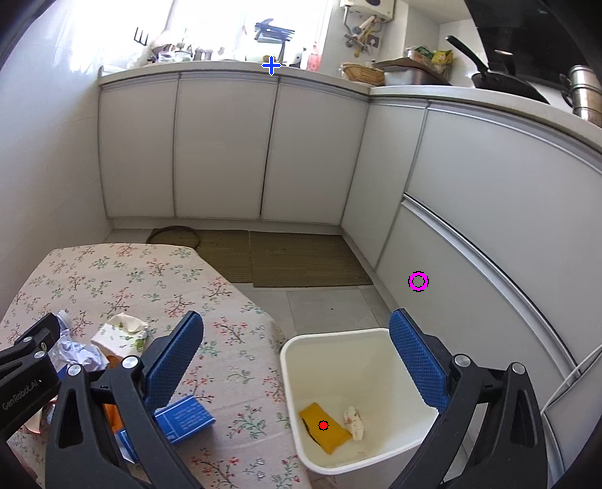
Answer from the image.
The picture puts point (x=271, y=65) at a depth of 68.3 centimetres.
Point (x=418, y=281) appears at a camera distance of 61.1 centimetres.
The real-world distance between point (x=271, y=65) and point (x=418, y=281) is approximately 92.5 centimetres.
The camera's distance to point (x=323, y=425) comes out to 41.2 centimetres.
